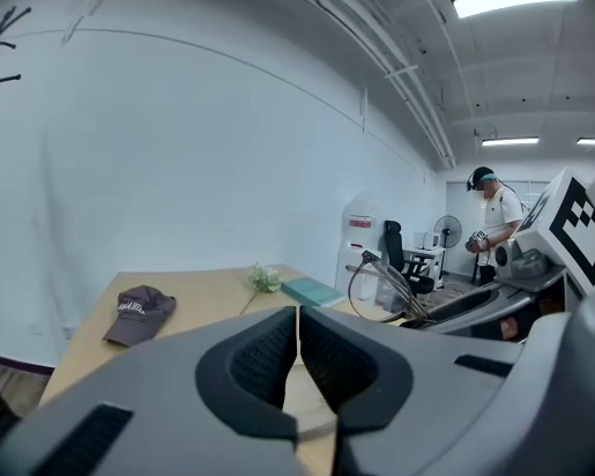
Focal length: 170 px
2 meters: is pixel [149, 171] farther than that from the camera? -> No.
Relative to the camera, is pixel [372, 118] nearer than pixel [416, 225]? -> Yes.
Give the depth of pixel [220, 102] relative to the camera. (Unit: m) Number only. -> 0.92
Ranking pixel [394, 206] and pixel [239, 235] by distance from the camera, which comes out farther? -> pixel [394, 206]
Tell me the distance from the camera to pixel [454, 289]. (Unit: m) Number only. -> 3.02
Between pixel [454, 289] and pixel [416, 225], what's the distance? (Unit: m) Number only. -> 1.72
